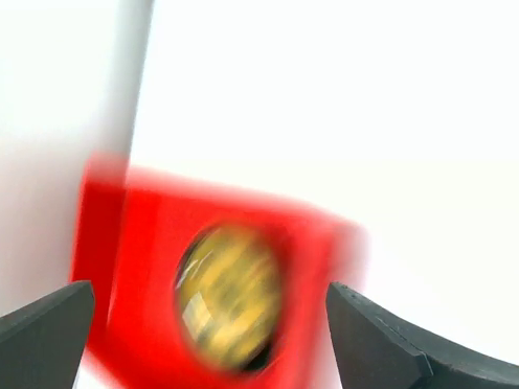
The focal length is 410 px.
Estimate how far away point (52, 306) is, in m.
0.116
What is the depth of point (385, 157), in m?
0.369
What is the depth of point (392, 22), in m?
0.367
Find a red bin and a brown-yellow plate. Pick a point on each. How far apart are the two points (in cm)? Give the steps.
Red bin: pixel (131, 337), depth ≈ 64.9 cm
Brown-yellow plate: pixel (230, 295), depth ≈ 44.0 cm
Gap in the image plane ≈ 18.1 cm
Depth gap = 64.9 - 44.0 = 20.9 cm
Distance = sqrt(gap in the image plane^2 + depth gap^2) = sqrt(18.1^2 + 20.9^2) = 27.6 cm
